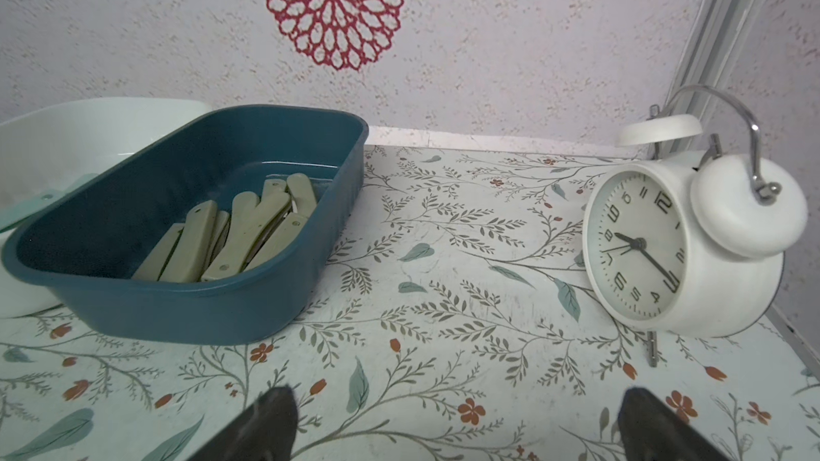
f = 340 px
Prompt: How big is the gap between the gripper tips and the blue box at (77, 251)?
Options: 281 millimeters | 130 millimeters
Response: 281 millimeters

